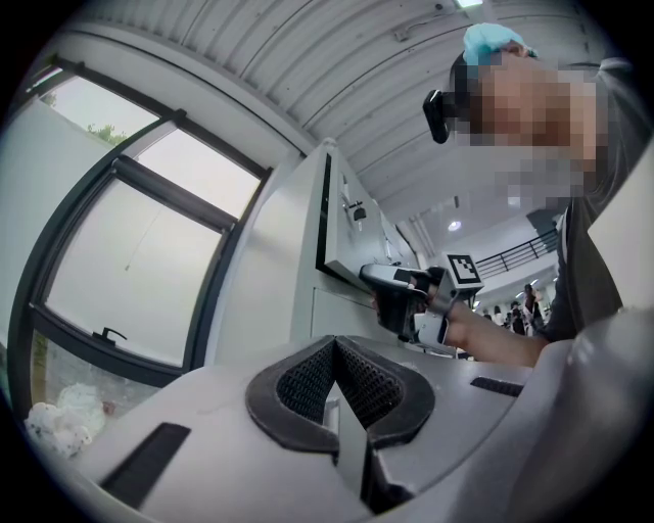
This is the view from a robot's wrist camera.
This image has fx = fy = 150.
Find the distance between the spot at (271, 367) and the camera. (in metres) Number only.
0.06
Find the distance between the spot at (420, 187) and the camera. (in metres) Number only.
1.57
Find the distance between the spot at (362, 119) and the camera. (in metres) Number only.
1.05
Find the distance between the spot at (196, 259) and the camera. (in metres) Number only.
0.64
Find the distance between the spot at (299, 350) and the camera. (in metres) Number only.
0.08
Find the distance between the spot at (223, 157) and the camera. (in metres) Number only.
0.95
